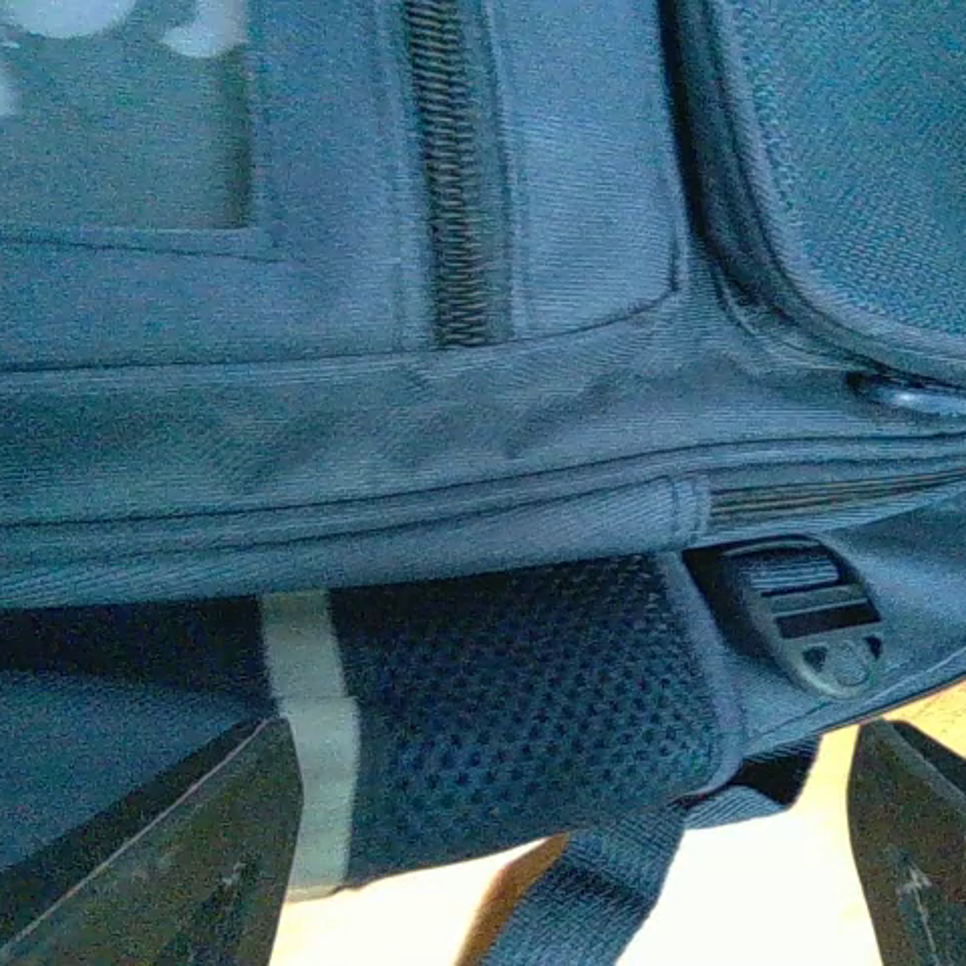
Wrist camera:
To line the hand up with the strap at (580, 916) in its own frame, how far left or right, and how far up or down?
right 0.1 centimeters and down 9.0 centimeters

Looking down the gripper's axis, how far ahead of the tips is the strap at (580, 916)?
4.7 centimeters

